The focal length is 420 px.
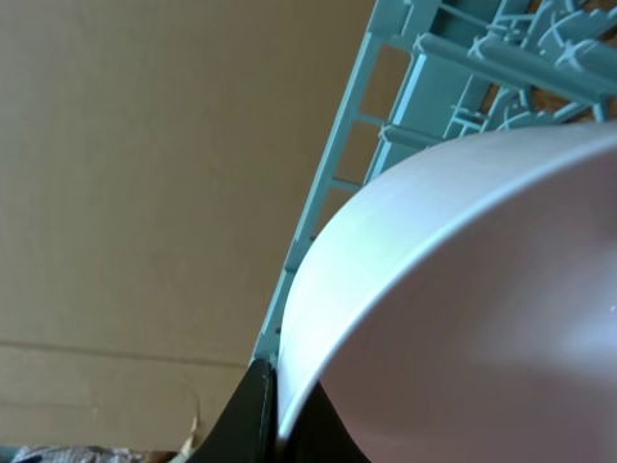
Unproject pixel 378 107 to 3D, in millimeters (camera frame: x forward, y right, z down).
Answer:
(309, 51, -91)

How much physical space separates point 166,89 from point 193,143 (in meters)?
0.051

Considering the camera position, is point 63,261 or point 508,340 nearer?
point 508,340

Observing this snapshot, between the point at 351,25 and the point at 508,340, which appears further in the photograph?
the point at 351,25

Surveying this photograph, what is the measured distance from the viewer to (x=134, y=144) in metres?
0.361

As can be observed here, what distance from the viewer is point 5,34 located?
0.303 metres

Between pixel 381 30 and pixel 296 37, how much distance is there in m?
0.103

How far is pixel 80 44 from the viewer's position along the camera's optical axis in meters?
0.319

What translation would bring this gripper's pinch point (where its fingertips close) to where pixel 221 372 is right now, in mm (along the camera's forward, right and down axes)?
(399, -97, 135)

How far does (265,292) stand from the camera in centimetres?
46.2

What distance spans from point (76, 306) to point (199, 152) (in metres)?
0.204

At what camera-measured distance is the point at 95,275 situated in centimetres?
40.1

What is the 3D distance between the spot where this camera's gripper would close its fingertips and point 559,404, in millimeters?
116

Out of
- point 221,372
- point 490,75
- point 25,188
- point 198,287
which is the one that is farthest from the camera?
point 221,372

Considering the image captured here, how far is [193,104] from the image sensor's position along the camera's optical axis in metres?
0.361

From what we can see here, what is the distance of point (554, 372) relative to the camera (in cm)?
15.2

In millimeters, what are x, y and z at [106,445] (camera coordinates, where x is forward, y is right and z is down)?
(491, -247, 262)

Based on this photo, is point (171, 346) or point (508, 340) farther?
point (171, 346)

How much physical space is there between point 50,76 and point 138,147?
0.086 m

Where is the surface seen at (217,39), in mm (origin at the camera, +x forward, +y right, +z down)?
(345, -76, -161)

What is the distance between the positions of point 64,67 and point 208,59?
116 mm

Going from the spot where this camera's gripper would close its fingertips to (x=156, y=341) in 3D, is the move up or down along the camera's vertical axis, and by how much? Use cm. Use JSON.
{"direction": "down", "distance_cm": 8.8}

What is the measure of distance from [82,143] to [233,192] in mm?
139

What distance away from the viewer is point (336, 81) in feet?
1.255

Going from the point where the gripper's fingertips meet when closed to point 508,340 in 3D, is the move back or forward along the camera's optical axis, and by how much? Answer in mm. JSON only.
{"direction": "forward", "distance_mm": 54}

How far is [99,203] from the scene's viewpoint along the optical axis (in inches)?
14.71

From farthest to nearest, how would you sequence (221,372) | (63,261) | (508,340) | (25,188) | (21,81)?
(221,372)
(63,261)
(25,188)
(21,81)
(508,340)
